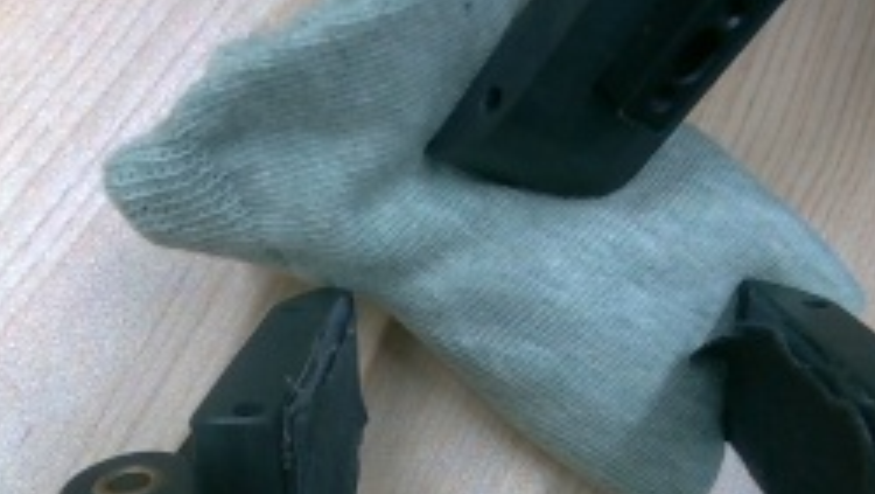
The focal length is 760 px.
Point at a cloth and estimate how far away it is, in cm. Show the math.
Location: (565, 296)
Opposite edges: (260, 38), (722, 451)
Size in pixels = √((722 - 260)² + (451 - 38)²) = 620 px
Physical size ≈ 8.1 cm
Depth = focal length · physical size / size in pixels = 760 · 8.1 / 620 = 9.9 cm
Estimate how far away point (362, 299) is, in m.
0.115
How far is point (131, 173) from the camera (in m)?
0.091
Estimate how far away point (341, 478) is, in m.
0.085
